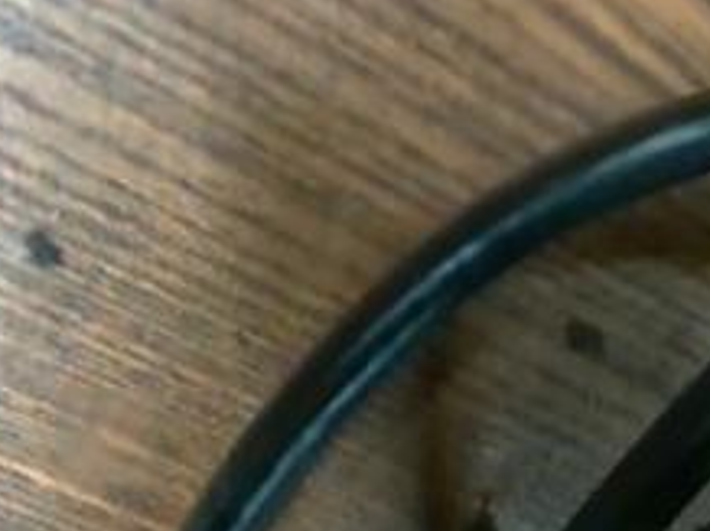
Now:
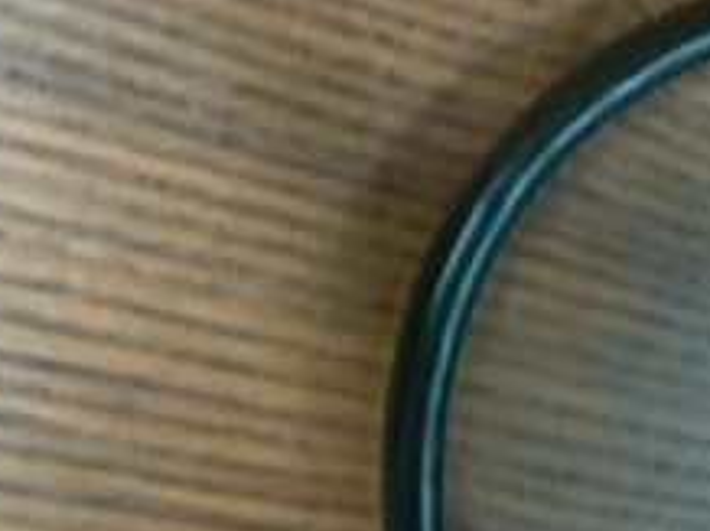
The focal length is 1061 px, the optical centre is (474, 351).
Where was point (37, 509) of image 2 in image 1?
out of view
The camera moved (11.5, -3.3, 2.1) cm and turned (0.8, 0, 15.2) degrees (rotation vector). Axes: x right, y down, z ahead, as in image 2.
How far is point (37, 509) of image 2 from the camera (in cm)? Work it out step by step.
Match in image 1: out of view, so can't triangulate
Estimated depth ≈ 9.0 cm
